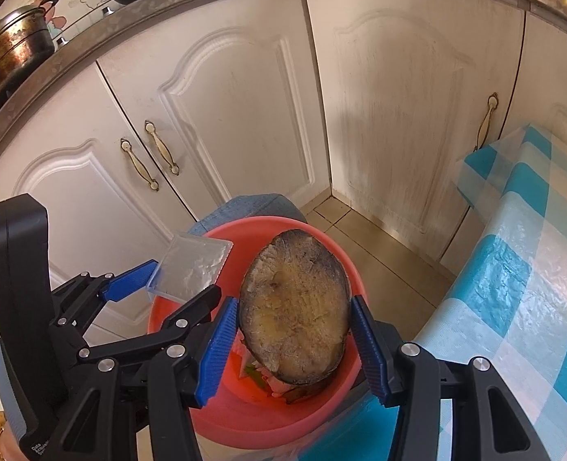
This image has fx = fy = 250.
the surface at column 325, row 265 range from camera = 4.8 inches
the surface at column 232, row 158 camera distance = 20.9 inches
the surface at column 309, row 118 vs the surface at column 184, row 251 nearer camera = The surface at column 184, row 251
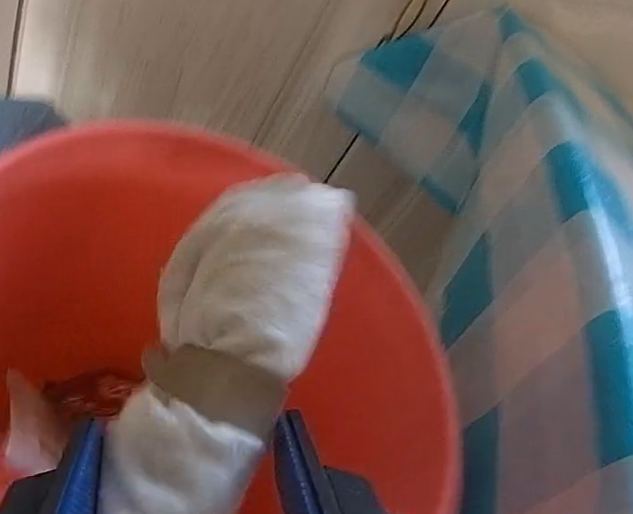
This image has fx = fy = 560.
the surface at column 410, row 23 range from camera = 19.4 inches
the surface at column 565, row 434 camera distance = 6.6 inches
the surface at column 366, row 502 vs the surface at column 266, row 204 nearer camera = The surface at column 366, row 502
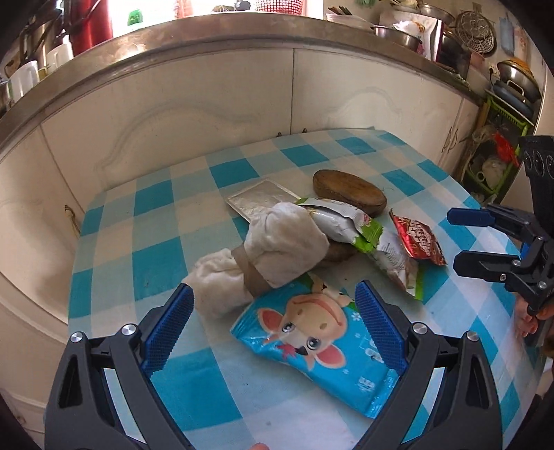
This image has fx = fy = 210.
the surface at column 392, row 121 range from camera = 17.1 inches
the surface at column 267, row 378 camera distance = 4.5 inches
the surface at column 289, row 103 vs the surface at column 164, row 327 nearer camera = The surface at column 164, row 327
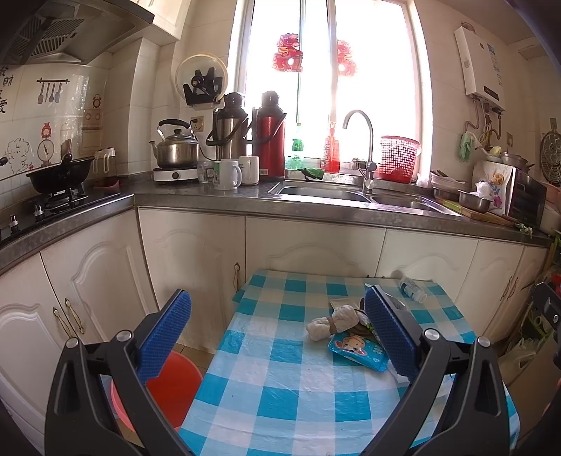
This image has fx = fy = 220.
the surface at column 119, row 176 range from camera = 33.4 inches
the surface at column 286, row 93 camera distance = 41.0 inches
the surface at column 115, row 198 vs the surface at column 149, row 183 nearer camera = The surface at column 115, row 198
